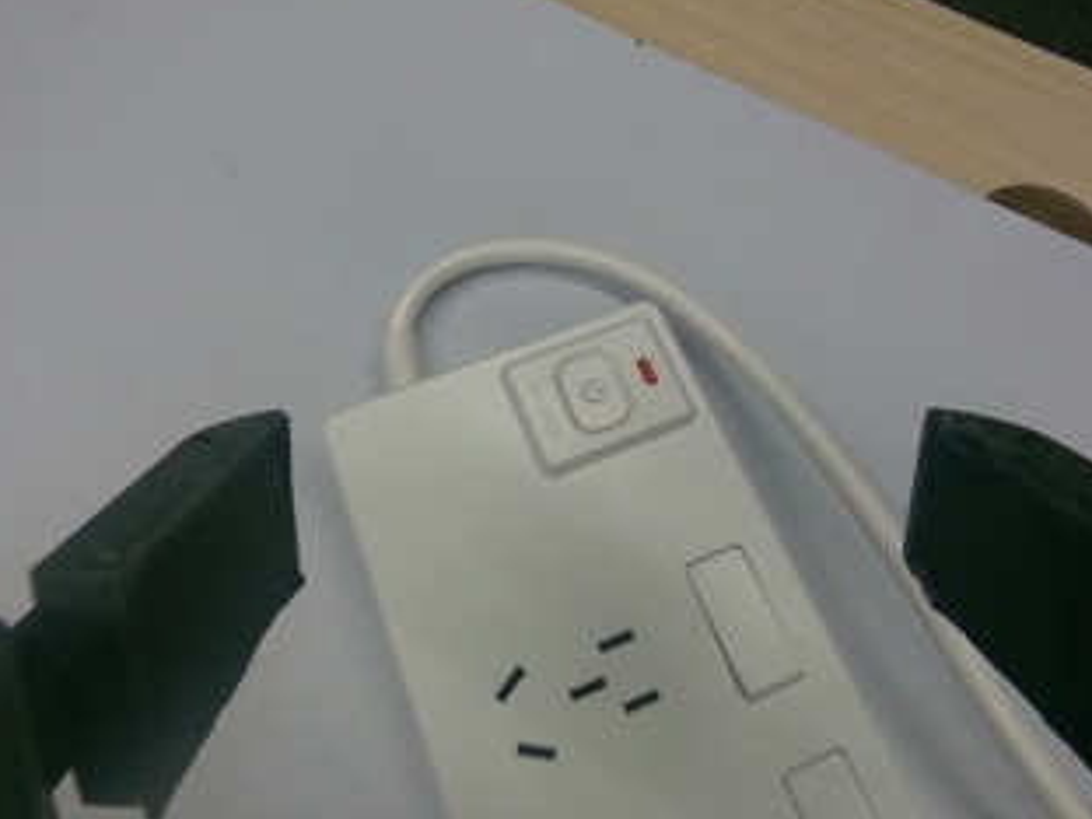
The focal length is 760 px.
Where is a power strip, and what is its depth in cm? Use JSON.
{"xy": [631, 691], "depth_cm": 15.3}
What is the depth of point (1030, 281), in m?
0.22
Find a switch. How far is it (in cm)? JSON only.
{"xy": [750, 635], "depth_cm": 15.6}
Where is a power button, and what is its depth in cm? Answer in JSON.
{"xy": [589, 390], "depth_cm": 17.3}
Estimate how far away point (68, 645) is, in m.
0.06
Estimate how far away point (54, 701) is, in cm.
6.5
